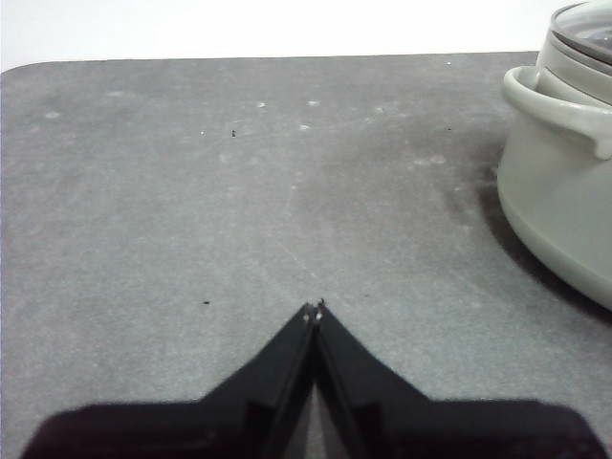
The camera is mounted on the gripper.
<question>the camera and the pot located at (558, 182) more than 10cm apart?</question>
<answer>Yes.</answer>
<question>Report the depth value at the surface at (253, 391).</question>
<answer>The surface at (253, 391) has a depth from the camera of 8.2cm.</answer>
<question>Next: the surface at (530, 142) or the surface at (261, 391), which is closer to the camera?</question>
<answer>Comparing the surface at (530, 142) with the surface at (261, 391), the nearer to the camera is the surface at (261, 391).</answer>
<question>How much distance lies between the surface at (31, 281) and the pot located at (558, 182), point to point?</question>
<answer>Going straight from the surface at (31, 281) to the pot located at (558, 182) covers 32.7cm.</answer>
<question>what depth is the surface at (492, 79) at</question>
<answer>From where the picture was taken, the surface at (492, 79) is about 59.5cm away.</answer>
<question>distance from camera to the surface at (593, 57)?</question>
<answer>The distance from the camera to the surface at (593, 57) is 22.2cm.</answer>
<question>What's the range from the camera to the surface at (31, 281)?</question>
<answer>Seen from the camera, the surface at (31, 281) lies at a depth of 28.1cm.</answer>
